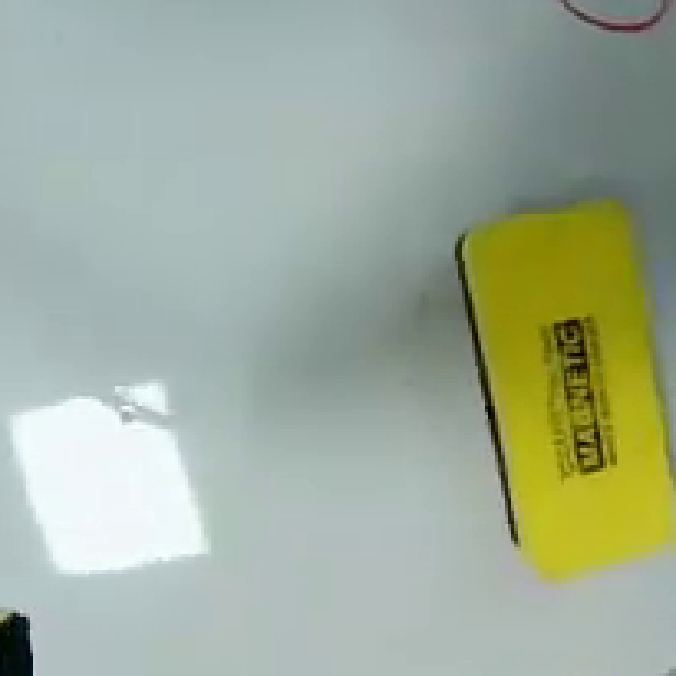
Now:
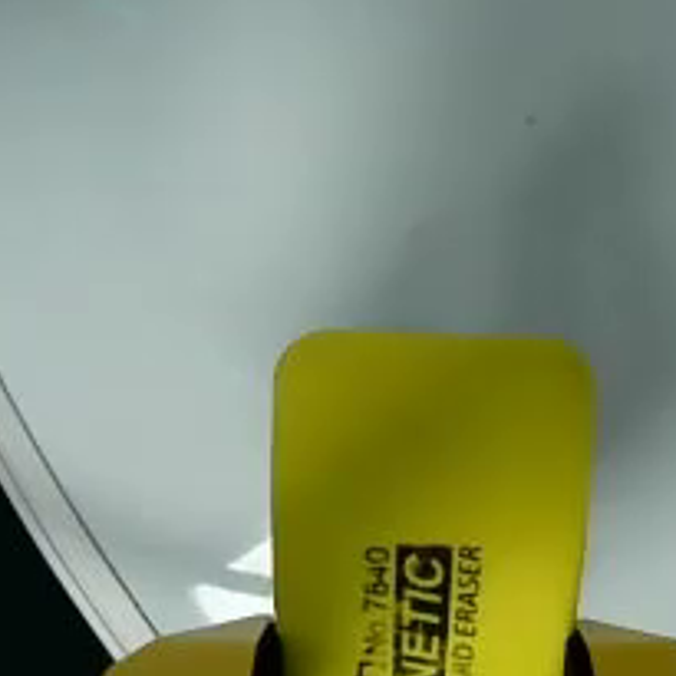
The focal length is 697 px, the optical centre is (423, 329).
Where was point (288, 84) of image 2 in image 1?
out of view
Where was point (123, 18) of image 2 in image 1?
out of view
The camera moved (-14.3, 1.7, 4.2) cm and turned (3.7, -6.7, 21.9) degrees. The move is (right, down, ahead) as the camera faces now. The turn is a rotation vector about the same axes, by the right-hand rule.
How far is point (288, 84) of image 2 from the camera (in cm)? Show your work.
Match in image 1: out of view, so can't triangulate
Estimated depth ≈ 17.4 cm
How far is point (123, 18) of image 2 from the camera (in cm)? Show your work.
Match in image 1: out of view, so can't triangulate
Estimated depth ≈ 17.4 cm
